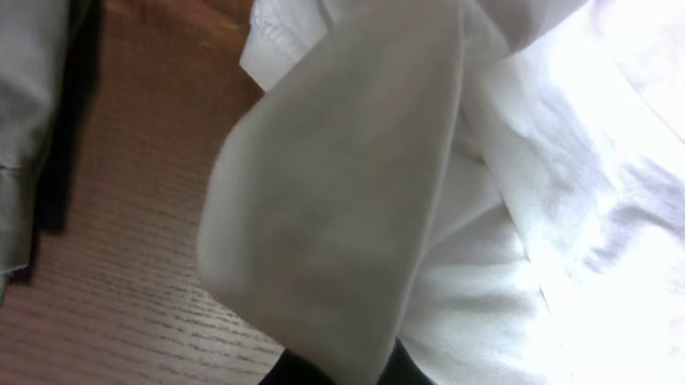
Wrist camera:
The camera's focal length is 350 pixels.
(1) How far from the surface at [104, 93] is the surface at [647, 318] in cm? Return JSON.
Solution: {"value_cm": 26.9}
(2) Guess how far the surface at [560, 368] is from the lens. Measure in cm. Return JSON.
Solution: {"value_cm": 16.7}
(3) what depth is the surface at [331, 101] at
Measure in cm. Return JSON.
Solution: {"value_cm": 14.3}
(4) is the surface at [434, 156] further away than 30 cm from cam
Return JSON.
Solution: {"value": false}
(5) Could you estimate how far the surface at [647, 318] is from the camera in cm? Return JSON.
Solution: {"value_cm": 17.1}
(6) How far is the surface at [542, 362] to the surface at [331, 101] in cm? Return JSON.
Solution: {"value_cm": 15.7}
(7) which is deeper the surface at [638, 253] or the surface at [104, 93]
Return JSON.
Solution: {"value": "surface at [638, 253]"}
(8) Find the depth of the surface at [542, 362]. Measure in cm. Return JSON.
Solution: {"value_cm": 16.5}
